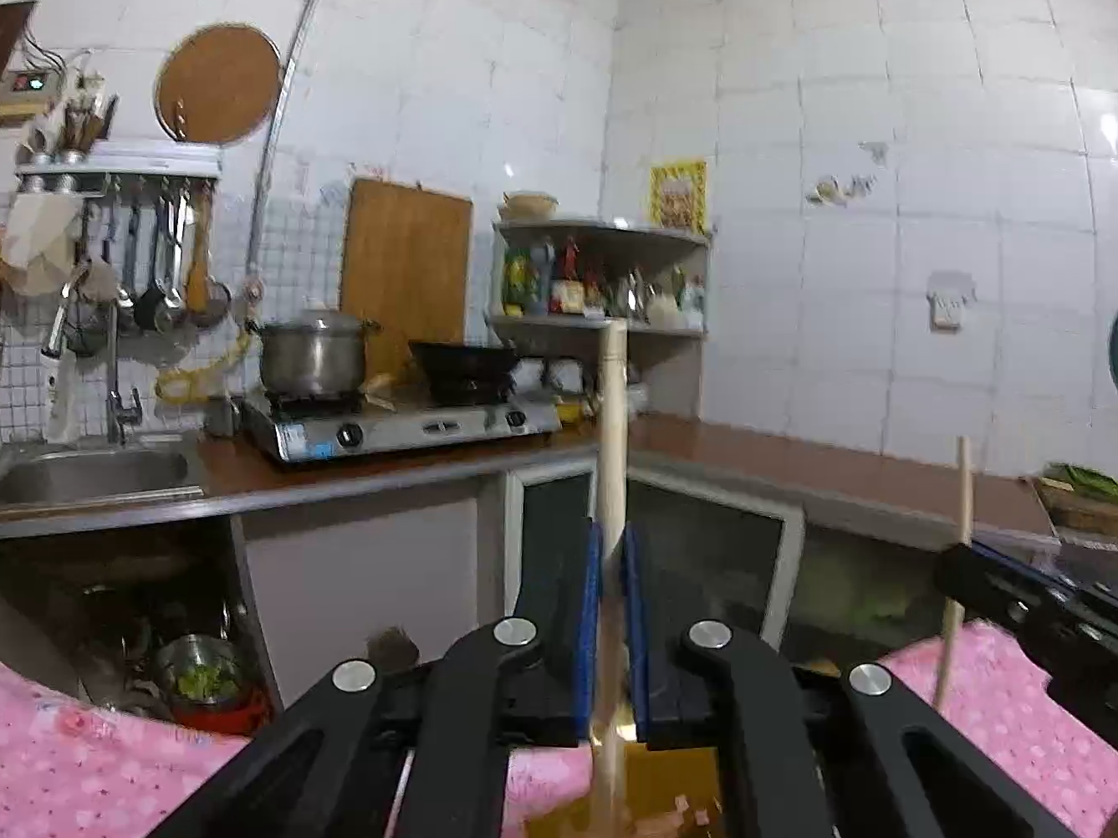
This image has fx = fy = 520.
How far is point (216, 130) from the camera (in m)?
0.868
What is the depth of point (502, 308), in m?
1.713
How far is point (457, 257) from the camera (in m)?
1.542
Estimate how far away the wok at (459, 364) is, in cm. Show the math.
Real size ~ 24.4 cm
Endpoints: (416, 361), (512, 368)
Apparent size = sqrt((512 - 416)**2 + (368 - 361)**2) = 96 px
Depth = focal length * real size / apparent size = 520 * 24.4 / 96 = 132.2 cm
